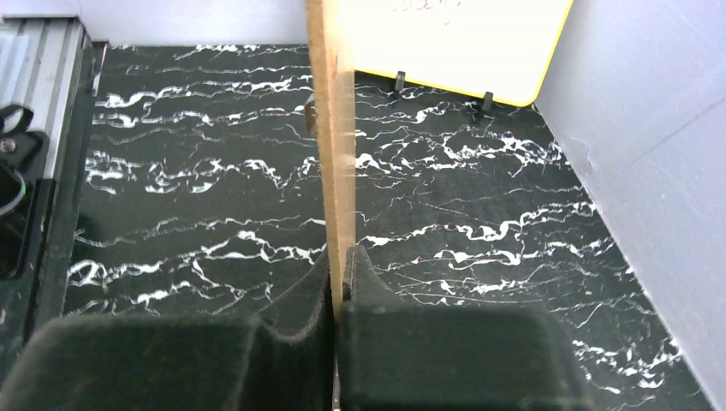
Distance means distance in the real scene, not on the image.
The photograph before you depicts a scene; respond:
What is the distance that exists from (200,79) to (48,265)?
0.320 meters

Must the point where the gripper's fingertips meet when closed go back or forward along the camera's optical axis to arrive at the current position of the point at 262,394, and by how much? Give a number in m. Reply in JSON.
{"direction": "back", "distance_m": 0.105}

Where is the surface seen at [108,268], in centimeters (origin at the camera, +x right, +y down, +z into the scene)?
(-27.8, 6.4, 39.9)

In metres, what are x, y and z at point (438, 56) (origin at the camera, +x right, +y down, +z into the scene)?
(0.120, -0.244, 0.591)

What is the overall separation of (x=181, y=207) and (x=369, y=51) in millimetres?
366

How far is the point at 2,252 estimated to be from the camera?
0.386m

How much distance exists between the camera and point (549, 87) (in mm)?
640

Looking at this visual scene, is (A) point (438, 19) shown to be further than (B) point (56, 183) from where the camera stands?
Yes

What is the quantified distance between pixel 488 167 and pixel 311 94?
0.298m

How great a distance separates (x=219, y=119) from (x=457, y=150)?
1.172ft

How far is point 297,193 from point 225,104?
0.186 m

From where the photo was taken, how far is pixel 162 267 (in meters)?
0.410

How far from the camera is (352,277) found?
0.340 feet

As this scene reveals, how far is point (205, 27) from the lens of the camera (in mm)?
627

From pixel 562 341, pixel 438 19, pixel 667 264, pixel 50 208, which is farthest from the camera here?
pixel 438 19

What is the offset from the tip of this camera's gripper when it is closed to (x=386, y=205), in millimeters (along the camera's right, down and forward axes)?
(39, -23, 353)

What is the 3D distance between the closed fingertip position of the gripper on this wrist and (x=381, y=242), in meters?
0.325

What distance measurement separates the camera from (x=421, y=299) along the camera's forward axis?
0.444 metres

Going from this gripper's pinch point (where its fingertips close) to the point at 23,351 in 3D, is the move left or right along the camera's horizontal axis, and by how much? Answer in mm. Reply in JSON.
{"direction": "left", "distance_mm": 21}

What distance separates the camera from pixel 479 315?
0.034 meters

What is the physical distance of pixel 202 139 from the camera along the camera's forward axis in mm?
505

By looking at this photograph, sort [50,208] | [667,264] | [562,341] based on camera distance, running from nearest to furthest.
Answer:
[562,341] < [50,208] < [667,264]

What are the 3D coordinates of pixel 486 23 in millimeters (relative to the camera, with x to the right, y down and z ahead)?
(190, -287, 570)

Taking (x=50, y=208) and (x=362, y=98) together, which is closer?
(x=50, y=208)

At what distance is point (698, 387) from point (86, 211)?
0.763 meters

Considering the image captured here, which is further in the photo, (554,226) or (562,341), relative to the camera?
(554,226)

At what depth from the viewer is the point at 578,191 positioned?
57.9 cm
